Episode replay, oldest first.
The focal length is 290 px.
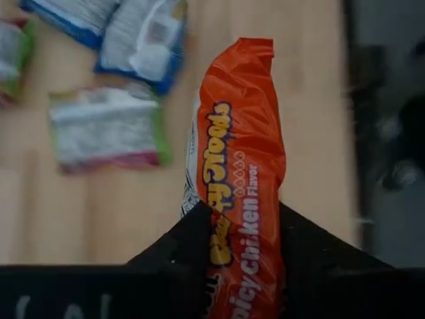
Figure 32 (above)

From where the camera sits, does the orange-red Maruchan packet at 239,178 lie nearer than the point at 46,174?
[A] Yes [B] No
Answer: A
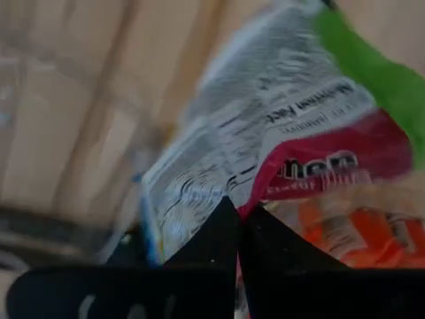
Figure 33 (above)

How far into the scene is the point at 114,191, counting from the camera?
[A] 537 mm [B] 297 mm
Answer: B
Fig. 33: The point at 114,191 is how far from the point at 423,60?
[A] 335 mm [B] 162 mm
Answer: A
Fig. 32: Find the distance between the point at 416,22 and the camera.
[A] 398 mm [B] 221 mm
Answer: A
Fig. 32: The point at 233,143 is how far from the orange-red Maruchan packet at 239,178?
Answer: 13 mm.
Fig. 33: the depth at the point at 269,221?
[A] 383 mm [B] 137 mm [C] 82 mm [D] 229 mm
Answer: C
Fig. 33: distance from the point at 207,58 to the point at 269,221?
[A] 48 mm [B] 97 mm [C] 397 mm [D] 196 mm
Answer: D
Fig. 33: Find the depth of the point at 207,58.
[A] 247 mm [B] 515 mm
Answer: A
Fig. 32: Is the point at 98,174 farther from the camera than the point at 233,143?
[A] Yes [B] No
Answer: A
